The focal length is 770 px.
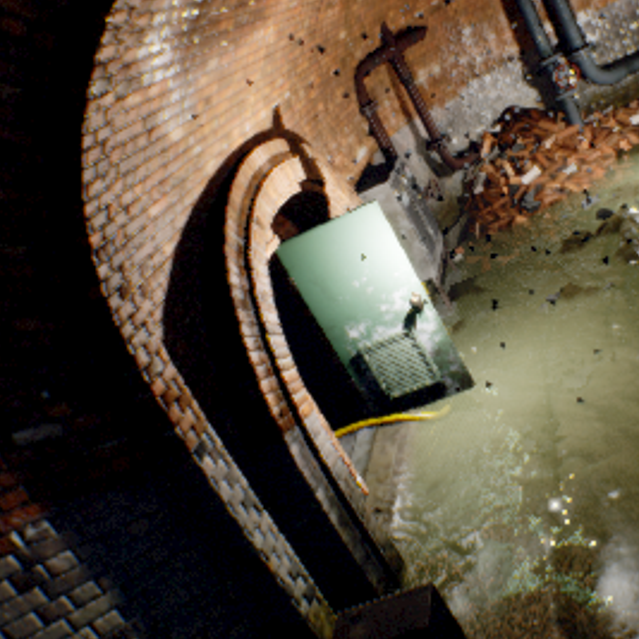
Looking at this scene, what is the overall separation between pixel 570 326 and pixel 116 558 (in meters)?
5.37

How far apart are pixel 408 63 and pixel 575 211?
131 inches

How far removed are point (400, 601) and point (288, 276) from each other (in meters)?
3.39

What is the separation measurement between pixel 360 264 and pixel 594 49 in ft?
22.0

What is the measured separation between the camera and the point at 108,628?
3.82 metres

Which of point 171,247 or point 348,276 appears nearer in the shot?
point 171,247

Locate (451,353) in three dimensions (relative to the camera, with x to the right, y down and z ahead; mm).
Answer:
(1307, 295, 7331)

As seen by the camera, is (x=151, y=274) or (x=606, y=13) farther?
(x=606, y=13)

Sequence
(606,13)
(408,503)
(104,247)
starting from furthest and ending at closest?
(606,13) > (408,503) > (104,247)

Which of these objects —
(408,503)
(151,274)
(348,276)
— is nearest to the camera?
(151,274)

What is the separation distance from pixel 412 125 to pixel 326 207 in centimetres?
388

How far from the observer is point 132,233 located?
4.62 meters

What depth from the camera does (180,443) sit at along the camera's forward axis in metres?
4.36

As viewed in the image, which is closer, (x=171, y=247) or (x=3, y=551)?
(x=3, y=551)

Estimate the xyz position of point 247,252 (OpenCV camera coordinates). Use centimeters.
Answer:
(-47, -50, 557)

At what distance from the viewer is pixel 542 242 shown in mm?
10505

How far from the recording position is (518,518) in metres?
6.05

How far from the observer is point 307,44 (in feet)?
26.5

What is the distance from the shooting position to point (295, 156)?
7.15m

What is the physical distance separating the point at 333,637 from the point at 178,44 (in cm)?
370

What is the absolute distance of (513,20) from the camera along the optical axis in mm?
11556

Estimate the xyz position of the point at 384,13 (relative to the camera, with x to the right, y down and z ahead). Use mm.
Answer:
(925, -4275, 10233)

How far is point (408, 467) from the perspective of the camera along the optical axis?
6927 mm
